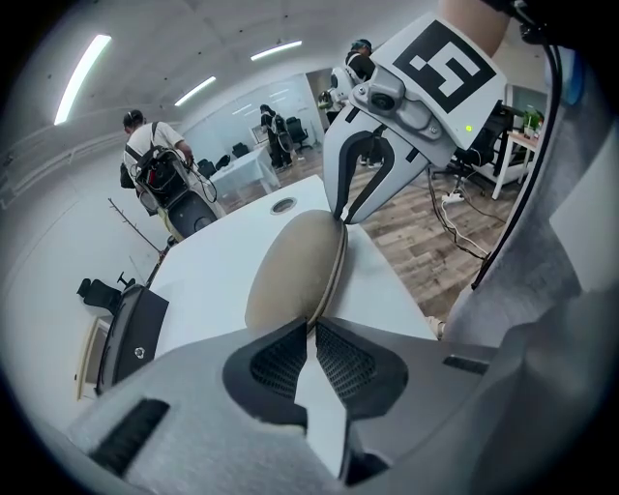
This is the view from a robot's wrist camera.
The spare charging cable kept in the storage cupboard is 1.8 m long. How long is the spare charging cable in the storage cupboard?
1.8 m

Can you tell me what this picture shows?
Two grippers hold a tan, oval item over a white table in a bright room with a wood-look floor, where people wearing backpack-like gear stand in the background.

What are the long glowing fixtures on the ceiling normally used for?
They are used to light up the room.

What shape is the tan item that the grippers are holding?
A rounded oval

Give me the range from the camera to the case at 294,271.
About 0.120 m from the camera.

